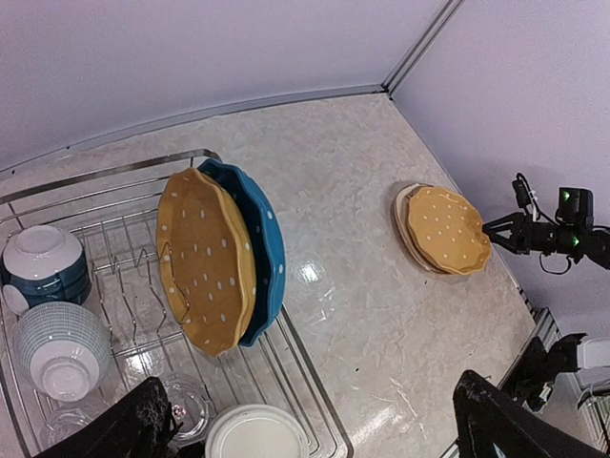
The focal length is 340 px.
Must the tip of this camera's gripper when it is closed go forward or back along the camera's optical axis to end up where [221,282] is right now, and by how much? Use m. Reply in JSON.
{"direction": "forward", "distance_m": 0.222}

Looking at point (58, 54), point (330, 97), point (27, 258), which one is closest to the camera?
point (27, 258)

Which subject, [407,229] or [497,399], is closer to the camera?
[497,399]

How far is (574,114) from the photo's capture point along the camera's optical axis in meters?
0.51

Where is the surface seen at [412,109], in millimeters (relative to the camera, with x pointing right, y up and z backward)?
(289, 327, -848)

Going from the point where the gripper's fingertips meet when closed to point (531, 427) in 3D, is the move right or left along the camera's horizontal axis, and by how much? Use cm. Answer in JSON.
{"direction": "right", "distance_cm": 5.1}

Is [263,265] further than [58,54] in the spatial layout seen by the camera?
No

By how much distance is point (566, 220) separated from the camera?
1.597 feet

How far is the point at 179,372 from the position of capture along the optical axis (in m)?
0.37

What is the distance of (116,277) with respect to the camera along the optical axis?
39.0cm

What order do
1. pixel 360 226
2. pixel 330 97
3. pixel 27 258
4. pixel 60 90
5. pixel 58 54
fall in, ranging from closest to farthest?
pixel 27 258 < pixel 58 54 < pixel 60 90 < pixel 360 226 < pixel 330 97

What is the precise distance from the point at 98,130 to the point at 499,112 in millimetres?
819

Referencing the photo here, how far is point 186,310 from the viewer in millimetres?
385

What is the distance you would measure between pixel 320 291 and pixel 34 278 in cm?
37.7

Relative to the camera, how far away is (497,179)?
28.34 inches

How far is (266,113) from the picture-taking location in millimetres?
619

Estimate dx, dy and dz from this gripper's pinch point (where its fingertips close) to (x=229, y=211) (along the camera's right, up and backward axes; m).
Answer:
(-0.066, 0.066, -0.185)

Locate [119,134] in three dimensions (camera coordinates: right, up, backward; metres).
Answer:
(-0.308, 0.158, -0.484)

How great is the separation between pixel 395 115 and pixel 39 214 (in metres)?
0.77

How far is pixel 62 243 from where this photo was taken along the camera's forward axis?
11.17 inches

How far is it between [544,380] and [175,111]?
2.945 ft

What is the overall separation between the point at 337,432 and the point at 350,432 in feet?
0.06

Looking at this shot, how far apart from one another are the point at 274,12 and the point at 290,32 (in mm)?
66

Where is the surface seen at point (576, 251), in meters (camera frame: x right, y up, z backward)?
(0.472, -0.038, -0.456)

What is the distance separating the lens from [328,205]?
1.875 ft

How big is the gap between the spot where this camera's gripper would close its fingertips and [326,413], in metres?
0.38

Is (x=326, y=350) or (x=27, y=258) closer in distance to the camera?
(x=27, y=258)
